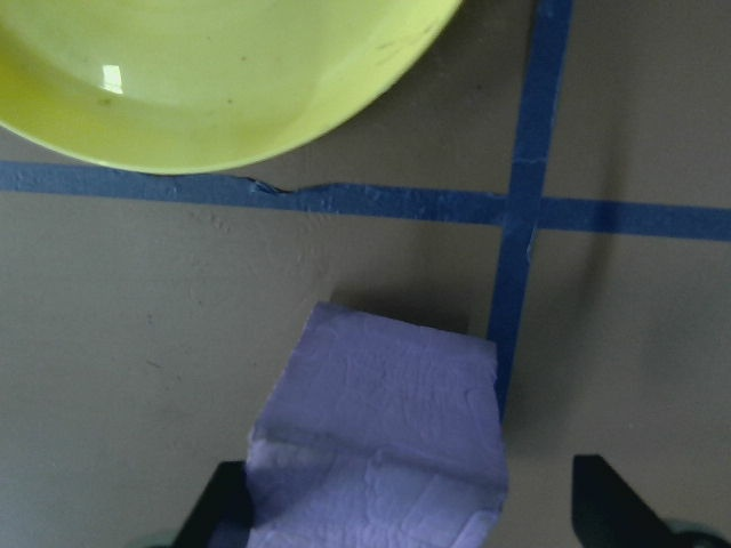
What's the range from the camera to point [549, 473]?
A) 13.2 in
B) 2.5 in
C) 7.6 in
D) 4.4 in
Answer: C)
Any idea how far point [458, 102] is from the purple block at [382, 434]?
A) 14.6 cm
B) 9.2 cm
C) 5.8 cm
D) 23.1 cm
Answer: B)
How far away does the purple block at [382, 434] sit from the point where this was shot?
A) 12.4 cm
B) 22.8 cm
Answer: A)
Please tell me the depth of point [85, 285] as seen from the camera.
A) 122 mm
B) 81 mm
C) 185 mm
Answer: C)
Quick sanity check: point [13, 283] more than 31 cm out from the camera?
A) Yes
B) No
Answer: B)
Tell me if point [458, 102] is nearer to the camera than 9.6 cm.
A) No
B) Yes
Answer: A)
